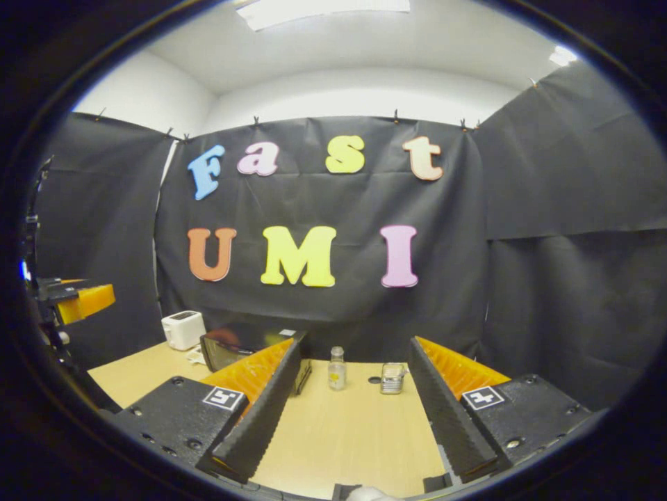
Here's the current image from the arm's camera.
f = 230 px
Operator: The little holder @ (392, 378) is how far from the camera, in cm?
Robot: about 60.1 centimeters
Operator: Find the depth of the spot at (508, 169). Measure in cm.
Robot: about 70.3 centimeters
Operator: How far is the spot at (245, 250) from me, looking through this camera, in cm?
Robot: about 101.8 centimeters
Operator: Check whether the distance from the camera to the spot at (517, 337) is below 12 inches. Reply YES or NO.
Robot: NO
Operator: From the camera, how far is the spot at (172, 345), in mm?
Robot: about 755 millimeters
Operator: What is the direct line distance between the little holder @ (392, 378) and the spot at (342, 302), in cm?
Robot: about 45.0 centimeters
